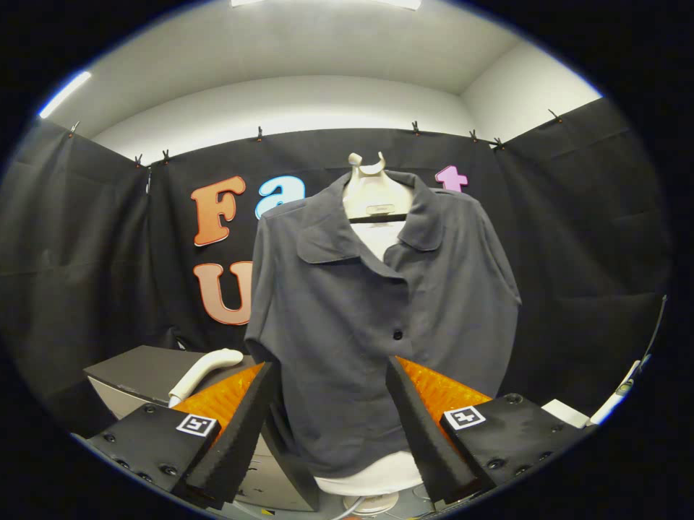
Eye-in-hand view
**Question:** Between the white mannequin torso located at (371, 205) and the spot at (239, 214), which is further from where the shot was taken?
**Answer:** The spot at (239, 214)

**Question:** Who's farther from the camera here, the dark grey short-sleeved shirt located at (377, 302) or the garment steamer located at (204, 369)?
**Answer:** The garment steamer

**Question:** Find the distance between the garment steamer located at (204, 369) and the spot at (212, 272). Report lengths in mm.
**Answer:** 704 mm

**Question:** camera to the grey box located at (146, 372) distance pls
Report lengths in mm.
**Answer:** 369 mm

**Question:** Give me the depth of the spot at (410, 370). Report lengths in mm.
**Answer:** 125 mm

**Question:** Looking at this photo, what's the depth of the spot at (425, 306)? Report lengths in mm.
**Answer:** 342 mm

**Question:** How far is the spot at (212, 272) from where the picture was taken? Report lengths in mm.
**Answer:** 1001 mm

